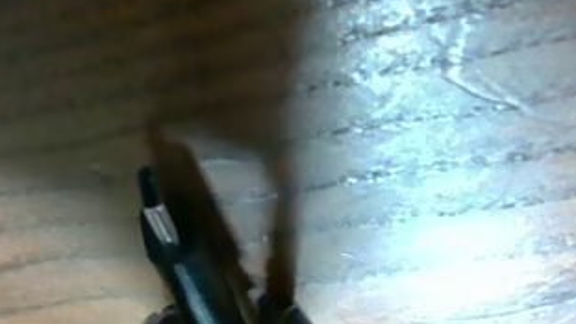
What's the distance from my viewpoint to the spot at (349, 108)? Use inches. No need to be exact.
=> 3
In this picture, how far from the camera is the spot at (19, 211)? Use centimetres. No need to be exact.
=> 8
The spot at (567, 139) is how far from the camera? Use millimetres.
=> 74
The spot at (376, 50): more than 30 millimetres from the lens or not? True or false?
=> True.
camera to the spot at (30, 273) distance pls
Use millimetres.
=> 88
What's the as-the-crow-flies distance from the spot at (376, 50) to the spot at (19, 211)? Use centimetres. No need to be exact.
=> 5
